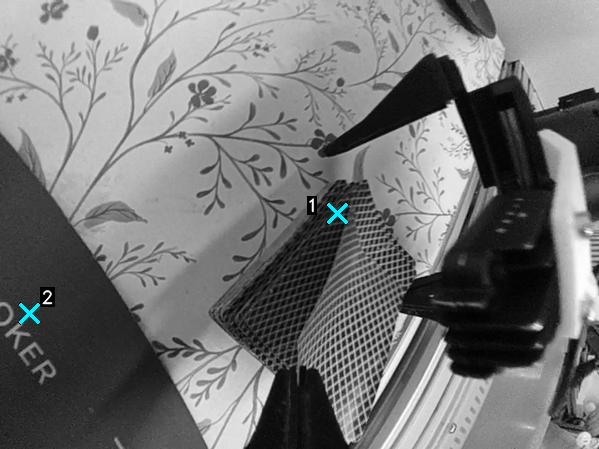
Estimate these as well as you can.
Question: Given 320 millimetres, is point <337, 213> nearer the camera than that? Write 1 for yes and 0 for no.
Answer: 1

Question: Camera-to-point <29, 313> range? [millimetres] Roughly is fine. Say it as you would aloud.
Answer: ninety-two millimetres

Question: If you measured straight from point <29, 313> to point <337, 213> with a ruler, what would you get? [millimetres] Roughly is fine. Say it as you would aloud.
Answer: one hundred thirty-nine millimetres

